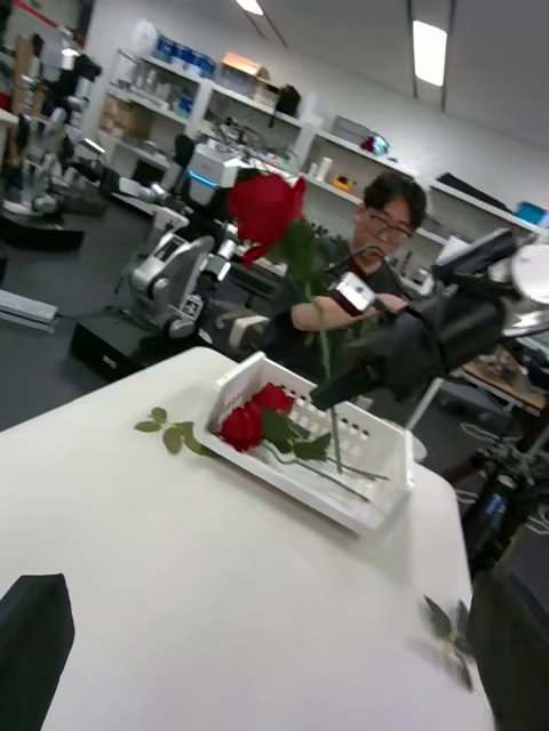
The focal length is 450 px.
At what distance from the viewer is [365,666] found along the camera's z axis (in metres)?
0.525

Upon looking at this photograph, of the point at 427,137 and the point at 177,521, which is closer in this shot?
the point at 177,521

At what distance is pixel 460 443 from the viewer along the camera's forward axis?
3.698 m

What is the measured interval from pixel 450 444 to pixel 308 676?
3.396 meters

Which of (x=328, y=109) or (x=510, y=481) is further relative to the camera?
(x=328, y=109)

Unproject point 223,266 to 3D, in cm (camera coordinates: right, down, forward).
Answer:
(-22.9, -47.2, 213.2)

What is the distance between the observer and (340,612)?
581 millimetres

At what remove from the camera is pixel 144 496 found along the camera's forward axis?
619mm

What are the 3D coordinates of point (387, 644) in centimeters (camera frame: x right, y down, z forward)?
(14.7, 35.7, 56.7)

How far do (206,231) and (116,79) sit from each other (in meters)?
4.699

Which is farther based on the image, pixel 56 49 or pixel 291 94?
pixel 291 94

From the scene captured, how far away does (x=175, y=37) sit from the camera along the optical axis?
5380 mm

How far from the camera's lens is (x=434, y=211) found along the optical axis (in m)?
5.000

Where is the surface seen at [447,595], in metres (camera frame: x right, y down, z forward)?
(0.278, 0.365, 0.704)

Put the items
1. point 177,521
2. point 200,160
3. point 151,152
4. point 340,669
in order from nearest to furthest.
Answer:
point 340,669, point 177,521, point 200,160, point 151,152

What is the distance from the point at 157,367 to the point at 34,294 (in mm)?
2200

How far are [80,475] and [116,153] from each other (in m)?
6.080

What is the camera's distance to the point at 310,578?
61.4 centimetres

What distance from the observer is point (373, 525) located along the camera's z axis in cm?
72.0

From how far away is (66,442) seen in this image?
0.649m

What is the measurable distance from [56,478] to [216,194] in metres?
1.807

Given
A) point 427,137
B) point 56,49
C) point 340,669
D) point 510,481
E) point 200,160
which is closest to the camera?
point 340,669

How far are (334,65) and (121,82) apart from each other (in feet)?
8.691
